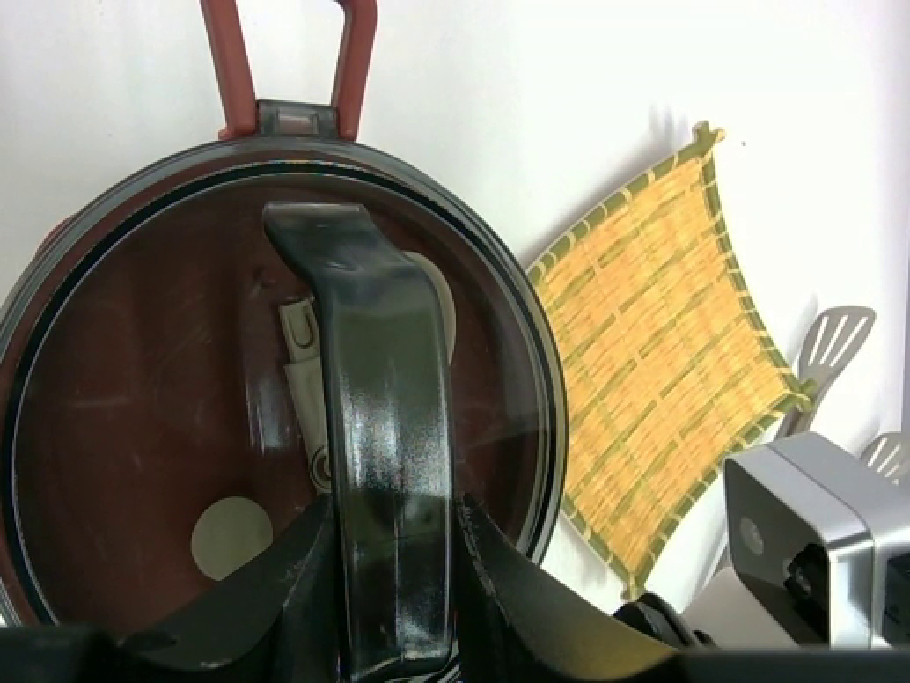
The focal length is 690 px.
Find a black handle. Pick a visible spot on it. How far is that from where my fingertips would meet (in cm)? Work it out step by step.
Where the fingertips would meet: pixel (393, 512), depth: about 14.9 cm
Black handle: pixel (386, 377), depth: about 12.1 cm
Ahead = object depth - fingertip depth = 12.1 - 14.9 = -2.8 cm
Right of the fingertips: about -0.1 cm
Down from the fingertips: about -2.7 cm
Distance = sqrt(ahead^2 + right^2 + down^2) = sqrt((-2.8)^2 + (-0.1)^2 + (-2.7)^2) = 3.9 cm
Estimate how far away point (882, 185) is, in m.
0.551
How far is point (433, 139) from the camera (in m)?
0.358
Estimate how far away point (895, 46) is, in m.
0.538
